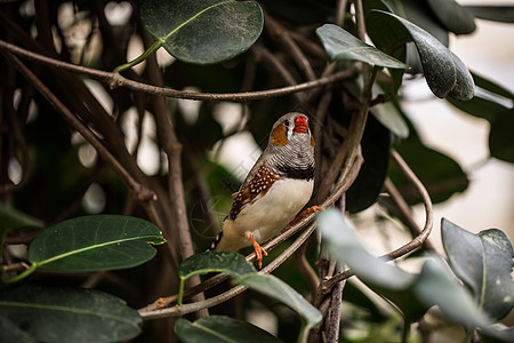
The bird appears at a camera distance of 457 mm.
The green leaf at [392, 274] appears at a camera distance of 351 mm.
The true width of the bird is 43 mm.
